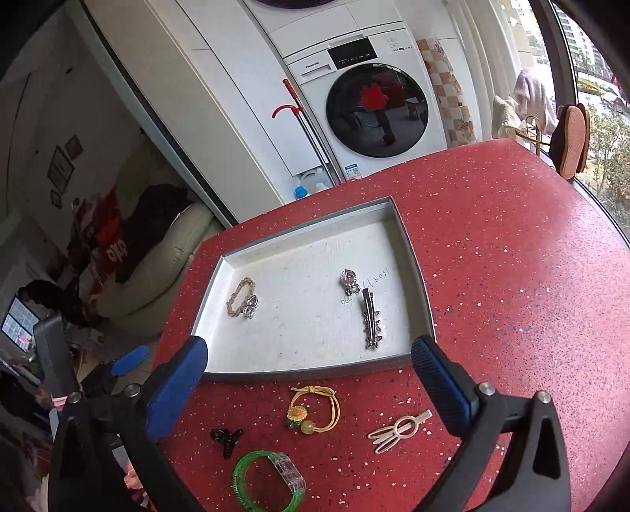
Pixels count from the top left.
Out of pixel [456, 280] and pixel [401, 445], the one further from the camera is pixel [456, 280].
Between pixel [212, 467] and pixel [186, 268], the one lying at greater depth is pixel [186, 268].
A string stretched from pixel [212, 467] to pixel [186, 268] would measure 87.2 cm.
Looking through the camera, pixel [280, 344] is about 26.6 cm away.
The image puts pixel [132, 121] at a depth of 135.8 cm.
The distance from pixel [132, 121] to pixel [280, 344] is 226.0 cm.
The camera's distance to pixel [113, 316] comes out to 112.4 cm.
